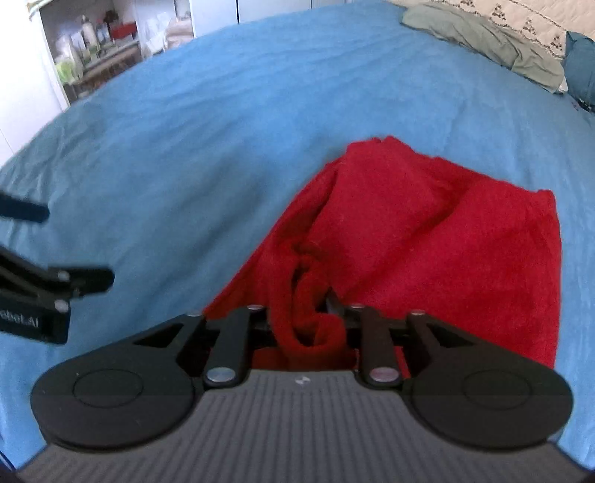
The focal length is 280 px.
Question: How far back from the lens is the red garment at <427, 237>? Roughly is fine. Tell me briefly.
Answer: It's 171 millimeters away.

Question: Which is farther out, the spot at <235, 365> or the spot at <312, 65>? Tell me briefly.
Answer: It's the spot at <312, 65>.

Question: Of the spot at <494, 450> and the spot at <176, 326>, which one is farther from the camera? Tell me briefly.
Answer: I'd go with the spot at <176, 326>.

